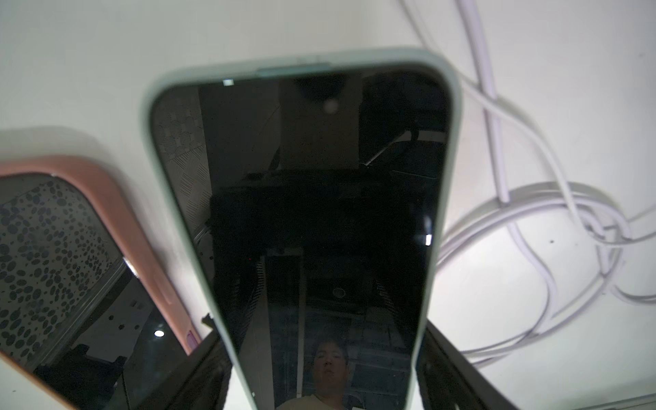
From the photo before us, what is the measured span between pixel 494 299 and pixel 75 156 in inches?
8.31

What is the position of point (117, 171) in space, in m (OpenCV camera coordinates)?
(-0.073, -0.009, 0.080)

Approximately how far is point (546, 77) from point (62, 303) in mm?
205

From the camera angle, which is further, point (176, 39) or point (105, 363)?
point (105, 363)

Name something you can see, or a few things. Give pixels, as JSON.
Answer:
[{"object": "mint-cased phone", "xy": [319, 213]}]

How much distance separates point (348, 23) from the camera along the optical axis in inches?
2.59

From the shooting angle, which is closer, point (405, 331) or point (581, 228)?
point (405, 331)

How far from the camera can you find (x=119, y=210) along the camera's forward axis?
0.274 feet

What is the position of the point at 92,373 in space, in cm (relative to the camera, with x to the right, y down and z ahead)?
(-11.9, 8.4, 11.7)

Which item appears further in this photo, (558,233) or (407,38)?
(558,233)

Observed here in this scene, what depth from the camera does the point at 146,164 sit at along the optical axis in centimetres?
7.9

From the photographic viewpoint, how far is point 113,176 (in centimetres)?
8.1

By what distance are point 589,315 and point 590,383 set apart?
13.7 centimetres

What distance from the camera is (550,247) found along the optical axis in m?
0.126

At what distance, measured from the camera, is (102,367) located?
0.116m

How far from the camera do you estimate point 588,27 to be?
2.98 inches

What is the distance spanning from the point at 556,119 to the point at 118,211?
6.70 inches

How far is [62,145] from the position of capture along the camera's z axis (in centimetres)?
7.3
